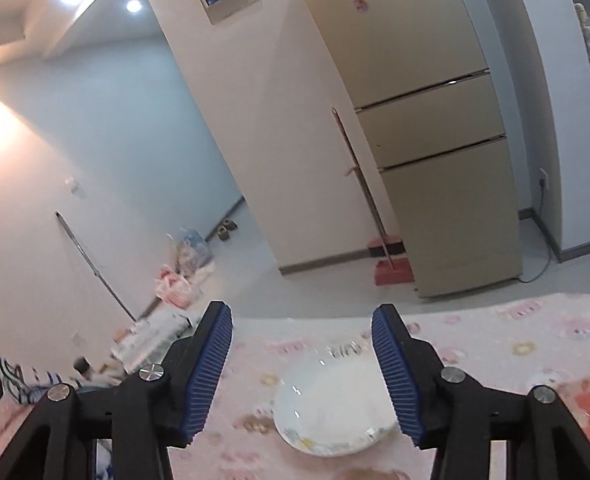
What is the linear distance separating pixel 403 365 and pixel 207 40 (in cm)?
188.8

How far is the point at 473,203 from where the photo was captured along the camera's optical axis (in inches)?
44.64

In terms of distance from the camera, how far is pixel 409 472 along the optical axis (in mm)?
297

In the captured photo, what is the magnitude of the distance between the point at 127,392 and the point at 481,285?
1.55 metres

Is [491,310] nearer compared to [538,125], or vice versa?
[491,310]

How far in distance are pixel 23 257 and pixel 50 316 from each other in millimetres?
433

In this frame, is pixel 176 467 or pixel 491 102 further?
pixel 491 102

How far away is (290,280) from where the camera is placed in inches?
85.29

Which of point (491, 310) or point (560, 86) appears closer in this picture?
point (491, 310)

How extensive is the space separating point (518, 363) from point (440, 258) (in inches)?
40.27

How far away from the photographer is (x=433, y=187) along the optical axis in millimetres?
1153

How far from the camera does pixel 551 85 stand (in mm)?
853

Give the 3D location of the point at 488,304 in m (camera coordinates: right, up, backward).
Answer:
(0.854, -0.296, -1.265)

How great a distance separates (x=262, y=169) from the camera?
1.86m

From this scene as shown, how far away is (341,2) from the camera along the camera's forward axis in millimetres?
890

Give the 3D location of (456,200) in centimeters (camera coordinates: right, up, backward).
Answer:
(61.7, 14.4, -114.9)

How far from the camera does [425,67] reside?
93.3 centimetres
